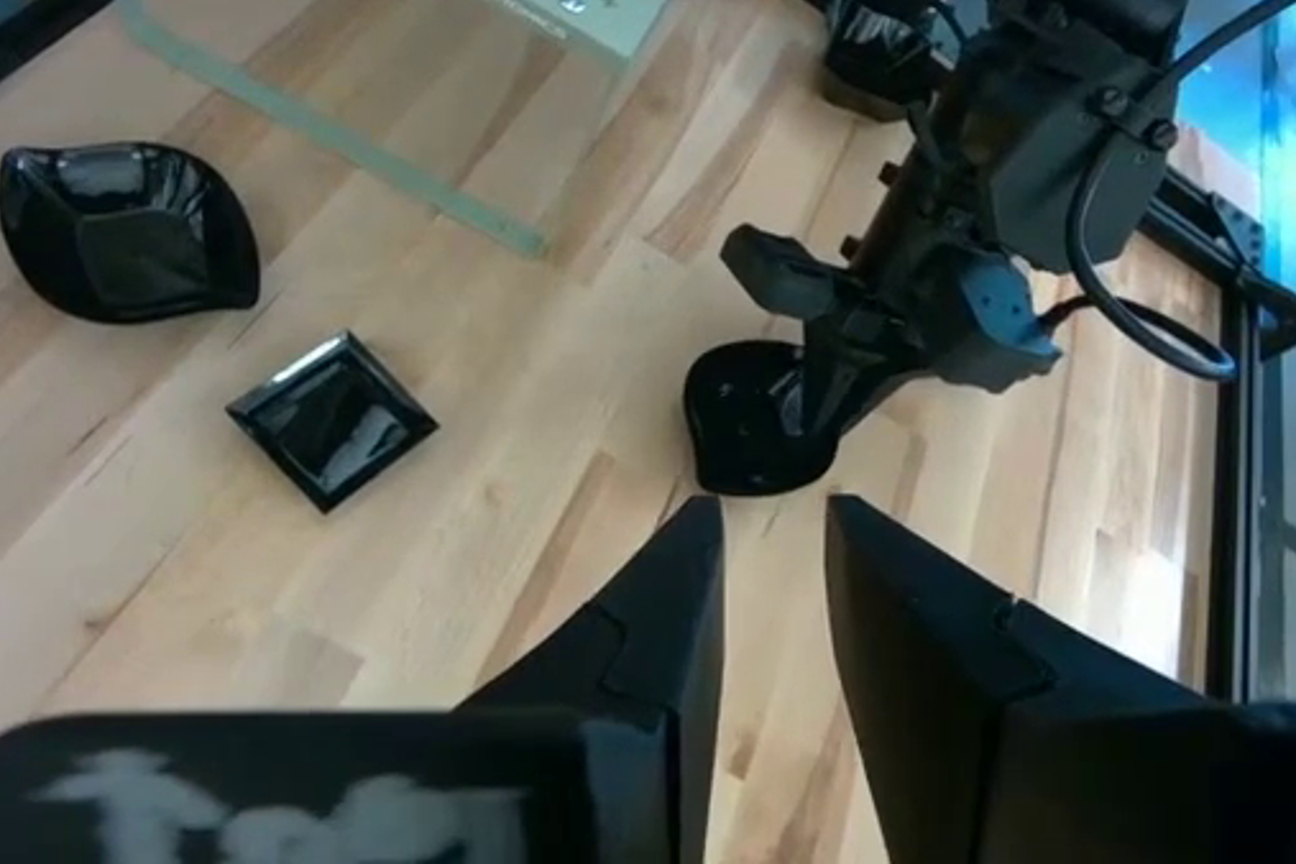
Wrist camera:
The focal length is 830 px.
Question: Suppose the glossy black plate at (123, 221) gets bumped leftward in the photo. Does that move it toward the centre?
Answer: no

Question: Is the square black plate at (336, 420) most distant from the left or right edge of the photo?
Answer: right

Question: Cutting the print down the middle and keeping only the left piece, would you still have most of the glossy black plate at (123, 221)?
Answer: yes

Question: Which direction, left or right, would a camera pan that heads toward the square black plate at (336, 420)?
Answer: left

